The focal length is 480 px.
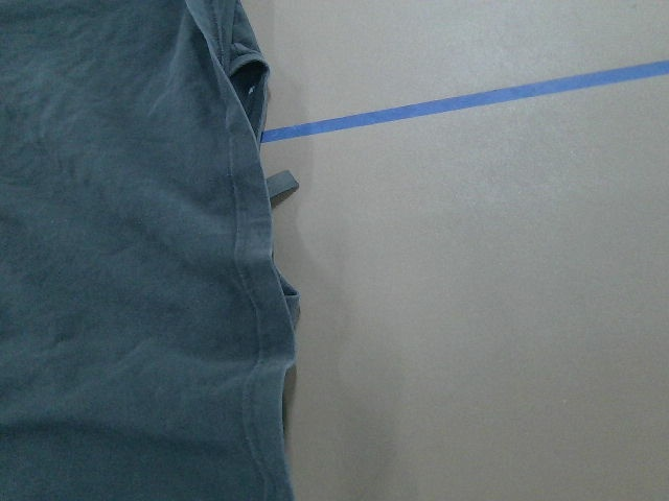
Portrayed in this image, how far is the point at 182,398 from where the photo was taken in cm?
27.6

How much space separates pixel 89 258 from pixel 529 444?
299 millimetres

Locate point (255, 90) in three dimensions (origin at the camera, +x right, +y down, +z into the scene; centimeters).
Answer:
(-6.0, -11.8, 35.9)

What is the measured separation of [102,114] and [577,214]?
34.7 centimetres

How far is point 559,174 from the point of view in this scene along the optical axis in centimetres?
29.3

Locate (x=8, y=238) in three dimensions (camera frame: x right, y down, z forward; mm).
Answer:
(-241, -8, 355)

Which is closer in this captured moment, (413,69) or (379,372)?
(379,372)

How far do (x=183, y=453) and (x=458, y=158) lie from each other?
9.54 inches

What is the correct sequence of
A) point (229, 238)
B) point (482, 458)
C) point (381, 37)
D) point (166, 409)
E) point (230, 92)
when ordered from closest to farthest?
point (482, 458), point (166, 409), point (229, 238), point (230, 92), point (381, 37)

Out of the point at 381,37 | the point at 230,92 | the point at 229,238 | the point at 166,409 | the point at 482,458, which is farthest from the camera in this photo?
the point at 381,37

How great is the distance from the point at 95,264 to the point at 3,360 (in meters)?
0.087

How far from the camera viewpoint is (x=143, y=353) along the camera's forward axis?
0.989 ft

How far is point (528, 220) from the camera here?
0.945 feet

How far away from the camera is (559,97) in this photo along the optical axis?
12.23 inches

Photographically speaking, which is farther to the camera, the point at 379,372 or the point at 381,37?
the point at 381,37

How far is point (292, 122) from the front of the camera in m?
0.350

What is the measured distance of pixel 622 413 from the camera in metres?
0.245

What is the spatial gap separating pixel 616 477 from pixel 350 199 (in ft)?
0.688

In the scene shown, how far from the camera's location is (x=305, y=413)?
278 millimetres

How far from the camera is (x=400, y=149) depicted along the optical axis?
322mm

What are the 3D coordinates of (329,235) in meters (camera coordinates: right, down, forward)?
(-0.004, -0.009, 0.313)

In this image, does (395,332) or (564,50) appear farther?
(564,50)

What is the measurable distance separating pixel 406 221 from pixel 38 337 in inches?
10.10
